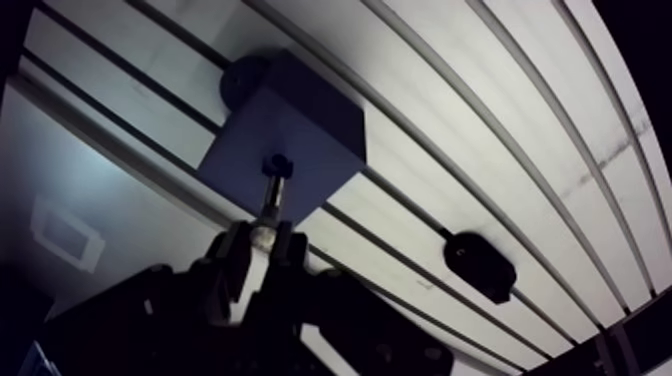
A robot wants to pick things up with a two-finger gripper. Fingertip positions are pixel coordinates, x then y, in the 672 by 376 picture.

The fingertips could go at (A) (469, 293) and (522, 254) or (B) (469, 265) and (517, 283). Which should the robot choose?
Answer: A

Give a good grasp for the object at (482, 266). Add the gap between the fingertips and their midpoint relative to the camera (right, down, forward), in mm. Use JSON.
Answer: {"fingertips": [[459, 288], [513, 248]], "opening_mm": 74, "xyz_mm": [156, 72, 362]}

